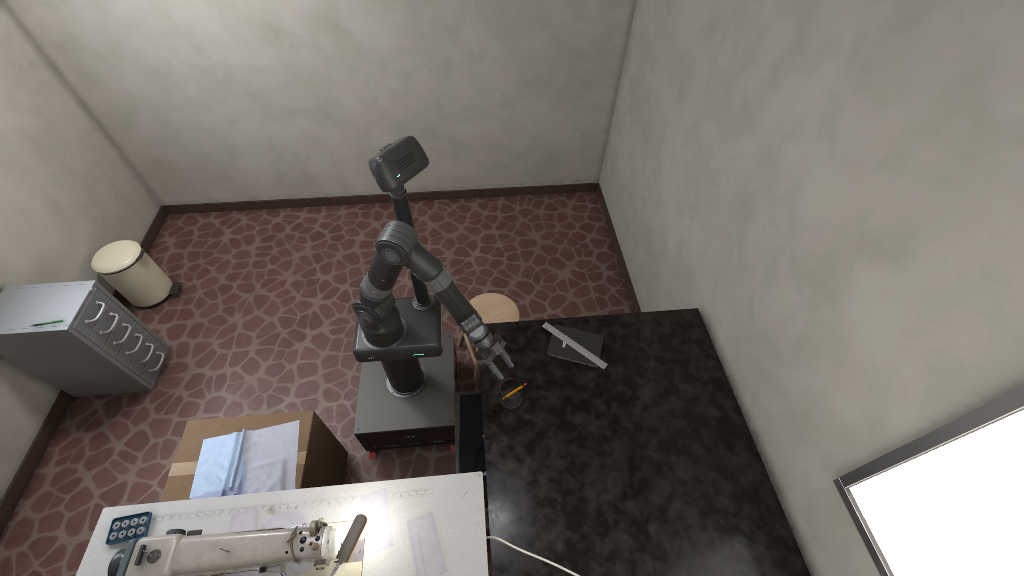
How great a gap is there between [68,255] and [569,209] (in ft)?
9.97

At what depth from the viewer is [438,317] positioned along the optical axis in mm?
1846

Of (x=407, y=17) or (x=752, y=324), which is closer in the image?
(x=752, y=324)

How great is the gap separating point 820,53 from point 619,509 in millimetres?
1478

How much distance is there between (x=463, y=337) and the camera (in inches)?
101.63

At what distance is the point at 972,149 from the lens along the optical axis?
888 millimetres

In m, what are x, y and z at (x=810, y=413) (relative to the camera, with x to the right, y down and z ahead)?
(0.900, 0.379, 1.383)

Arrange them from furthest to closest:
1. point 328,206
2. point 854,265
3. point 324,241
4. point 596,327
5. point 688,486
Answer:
point 328,206
point 324,241
point 596,327
point 688,486
point 854,265

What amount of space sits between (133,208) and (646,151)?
3280 mm

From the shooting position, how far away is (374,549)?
4.568 feet

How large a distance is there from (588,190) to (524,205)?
0.52m

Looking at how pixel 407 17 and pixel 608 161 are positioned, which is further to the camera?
pixel 608 161

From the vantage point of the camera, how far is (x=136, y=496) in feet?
7.14

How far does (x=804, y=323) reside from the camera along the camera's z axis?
1.38m

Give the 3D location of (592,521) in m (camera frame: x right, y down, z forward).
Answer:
(0.262, 0.760, 1.492)

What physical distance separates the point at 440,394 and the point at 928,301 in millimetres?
1796

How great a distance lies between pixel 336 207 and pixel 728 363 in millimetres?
2837

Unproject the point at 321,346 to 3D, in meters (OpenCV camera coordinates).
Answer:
(-1.117, 0.343, 2.691)

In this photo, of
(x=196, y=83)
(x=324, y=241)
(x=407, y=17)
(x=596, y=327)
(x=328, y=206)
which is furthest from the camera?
(x=328, y=206)

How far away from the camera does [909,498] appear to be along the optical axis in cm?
106.7

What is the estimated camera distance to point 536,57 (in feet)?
8.90

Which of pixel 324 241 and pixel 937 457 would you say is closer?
pixel 937 457

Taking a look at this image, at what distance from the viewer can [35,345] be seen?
208.3 centimetres
